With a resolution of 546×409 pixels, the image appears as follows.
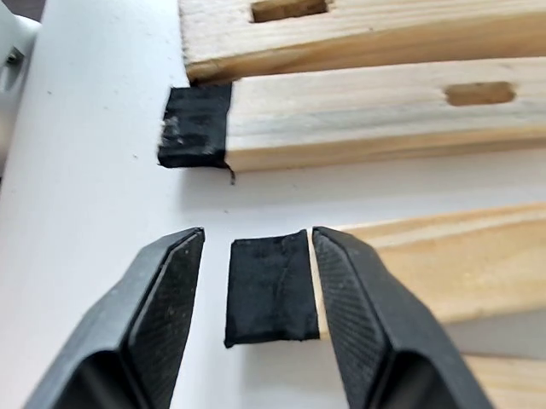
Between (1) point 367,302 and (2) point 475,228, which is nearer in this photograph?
(1) point 367,302

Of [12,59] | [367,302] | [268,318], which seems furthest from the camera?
[12,59]

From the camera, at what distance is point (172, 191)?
0.123m

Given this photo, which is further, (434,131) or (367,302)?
(434,131)

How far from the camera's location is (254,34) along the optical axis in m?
0.123

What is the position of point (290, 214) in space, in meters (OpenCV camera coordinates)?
(0.010, -0.002, 0.117)

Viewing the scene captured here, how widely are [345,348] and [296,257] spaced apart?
0.039 meters

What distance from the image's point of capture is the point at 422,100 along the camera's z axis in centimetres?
11.3

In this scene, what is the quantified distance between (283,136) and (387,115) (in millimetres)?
46

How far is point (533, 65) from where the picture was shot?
0.116 metres

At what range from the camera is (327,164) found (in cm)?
12.0

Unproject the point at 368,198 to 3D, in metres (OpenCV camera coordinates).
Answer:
(0.045, -0.009, 0.117)

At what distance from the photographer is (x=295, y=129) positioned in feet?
0.367

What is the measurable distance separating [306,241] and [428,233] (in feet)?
0.157

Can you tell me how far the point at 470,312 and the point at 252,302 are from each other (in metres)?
0.079

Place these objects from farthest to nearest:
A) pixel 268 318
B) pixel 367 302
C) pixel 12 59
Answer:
pixel 12 59 > pixel 268 318 > pixel 367 302

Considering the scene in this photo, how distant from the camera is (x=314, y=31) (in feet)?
0.390

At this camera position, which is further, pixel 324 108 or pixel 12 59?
pixel 12 59

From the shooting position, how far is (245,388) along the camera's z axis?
0.312 feet

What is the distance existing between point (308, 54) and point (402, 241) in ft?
0.308

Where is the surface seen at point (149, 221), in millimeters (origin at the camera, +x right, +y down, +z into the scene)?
(-55, 1, 120)

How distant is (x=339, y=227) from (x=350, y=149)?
1.42 inches

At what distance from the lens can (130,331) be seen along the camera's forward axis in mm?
55
